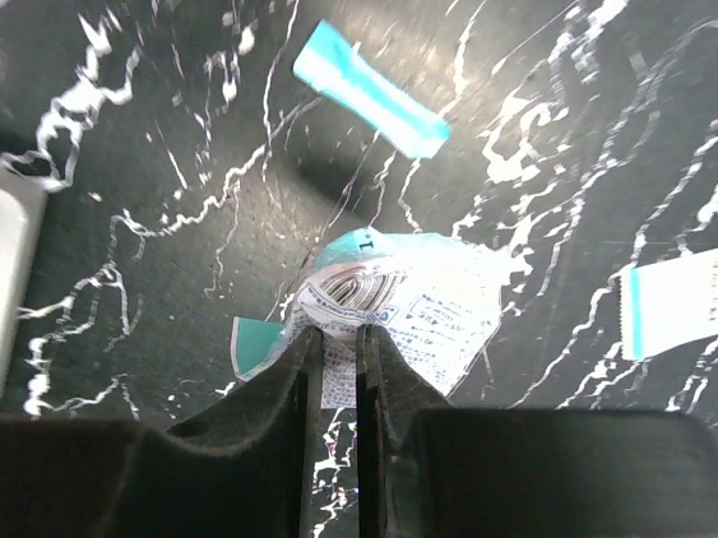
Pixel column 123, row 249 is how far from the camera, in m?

0.250

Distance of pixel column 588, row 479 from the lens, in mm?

31

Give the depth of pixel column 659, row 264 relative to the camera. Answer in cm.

27.4

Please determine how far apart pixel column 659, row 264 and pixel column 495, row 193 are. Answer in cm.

10.8

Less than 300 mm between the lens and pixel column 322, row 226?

Yes.

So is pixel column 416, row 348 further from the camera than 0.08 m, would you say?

Yes.

